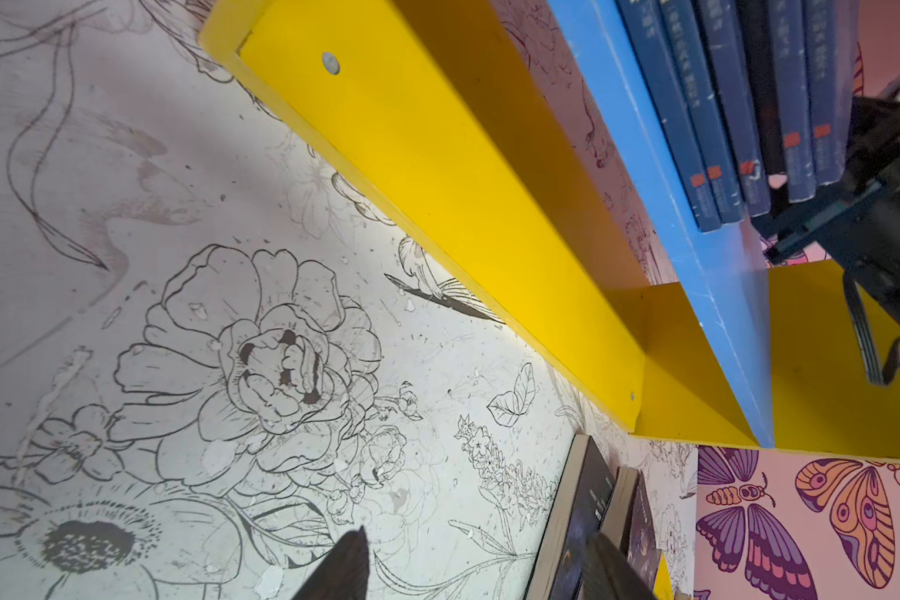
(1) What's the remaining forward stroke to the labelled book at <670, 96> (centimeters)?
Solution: ~10.7 centimeters
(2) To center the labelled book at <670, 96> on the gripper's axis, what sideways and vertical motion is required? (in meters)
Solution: right 0.076 meters; up 0.094 meters
